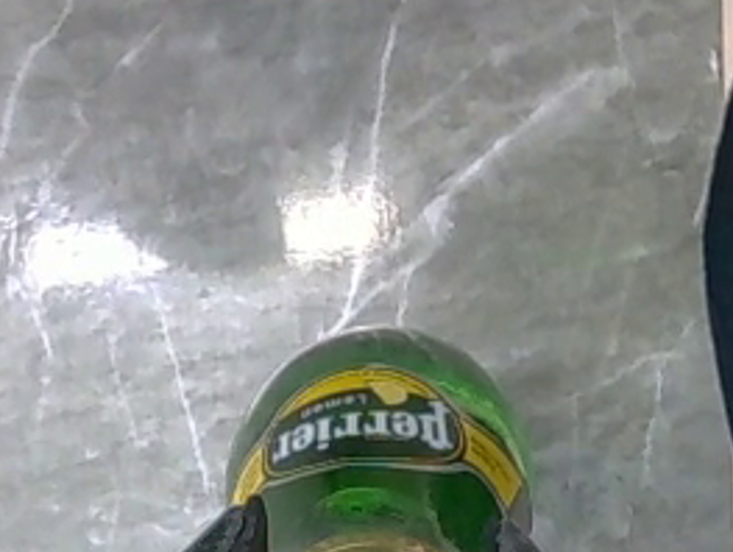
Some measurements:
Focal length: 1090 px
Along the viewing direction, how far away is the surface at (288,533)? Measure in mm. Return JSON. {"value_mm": 150}
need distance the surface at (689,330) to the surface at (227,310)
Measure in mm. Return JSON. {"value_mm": 180}
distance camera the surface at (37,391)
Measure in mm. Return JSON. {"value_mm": 433}
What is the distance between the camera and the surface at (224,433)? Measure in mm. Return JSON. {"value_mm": 427}
